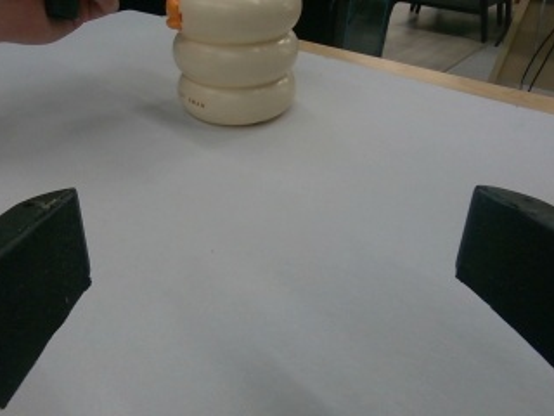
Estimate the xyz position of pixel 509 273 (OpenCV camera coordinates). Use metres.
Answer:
(0.048, 0.013, 0.082)

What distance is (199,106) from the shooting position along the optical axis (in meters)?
0.297

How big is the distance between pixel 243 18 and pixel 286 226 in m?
0.146

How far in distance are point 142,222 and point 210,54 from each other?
0.134 meters

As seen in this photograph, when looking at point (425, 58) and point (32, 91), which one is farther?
point (425, 58)

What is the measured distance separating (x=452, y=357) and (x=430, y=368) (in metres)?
0.012

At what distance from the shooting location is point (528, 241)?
0.254 ft

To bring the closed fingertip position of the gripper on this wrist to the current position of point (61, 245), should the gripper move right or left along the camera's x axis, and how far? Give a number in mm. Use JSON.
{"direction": "left", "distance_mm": 45}

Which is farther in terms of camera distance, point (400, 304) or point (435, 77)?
point (435, 77)

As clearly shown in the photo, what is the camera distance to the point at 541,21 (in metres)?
1.233

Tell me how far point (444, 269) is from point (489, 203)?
4.77 inches

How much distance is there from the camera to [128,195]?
235 mm

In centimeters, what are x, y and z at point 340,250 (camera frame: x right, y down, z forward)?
(3.3, 2.3, 20.5)

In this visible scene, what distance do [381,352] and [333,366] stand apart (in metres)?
0.022

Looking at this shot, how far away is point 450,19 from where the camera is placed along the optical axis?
3484mm

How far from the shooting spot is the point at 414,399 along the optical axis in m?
0.145

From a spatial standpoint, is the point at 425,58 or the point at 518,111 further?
the point at 425,58

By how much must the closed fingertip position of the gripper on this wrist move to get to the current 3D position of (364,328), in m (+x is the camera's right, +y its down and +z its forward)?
(0.039, 0.046, 0.056)

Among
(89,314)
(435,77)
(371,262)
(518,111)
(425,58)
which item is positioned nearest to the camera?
(89,314)

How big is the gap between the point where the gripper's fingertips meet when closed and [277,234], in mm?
100

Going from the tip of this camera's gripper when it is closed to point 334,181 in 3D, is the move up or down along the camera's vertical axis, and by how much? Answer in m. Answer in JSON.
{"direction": "up", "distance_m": 0.024}

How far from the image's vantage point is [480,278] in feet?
0.294

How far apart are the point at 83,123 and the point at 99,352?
223 millimetres

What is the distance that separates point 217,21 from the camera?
9.94 inches

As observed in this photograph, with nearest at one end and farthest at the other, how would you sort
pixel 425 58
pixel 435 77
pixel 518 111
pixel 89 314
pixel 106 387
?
pixel 106 387 → pixel 89 314 → pixel 518 111 → pixel 435 77 → pixel 425 58

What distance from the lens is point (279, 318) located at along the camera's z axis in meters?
0.170

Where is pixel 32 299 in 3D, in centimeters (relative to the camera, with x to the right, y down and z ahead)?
(-4.5, 1.7, 6.6)
